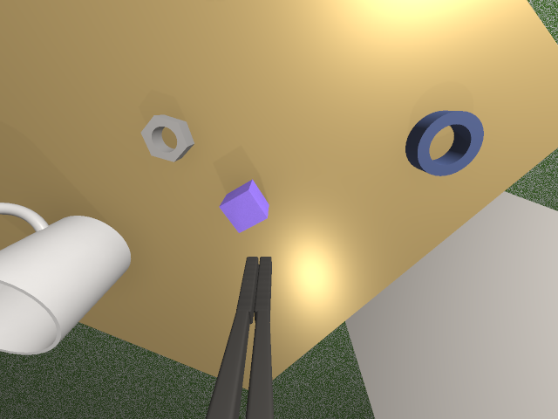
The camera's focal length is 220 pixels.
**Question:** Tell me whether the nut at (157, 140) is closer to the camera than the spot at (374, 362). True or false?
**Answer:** true

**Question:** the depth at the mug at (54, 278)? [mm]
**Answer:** about 169 millimetres

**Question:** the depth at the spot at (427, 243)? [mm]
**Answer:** about 240 millimetres

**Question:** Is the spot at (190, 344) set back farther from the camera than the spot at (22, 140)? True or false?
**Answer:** true

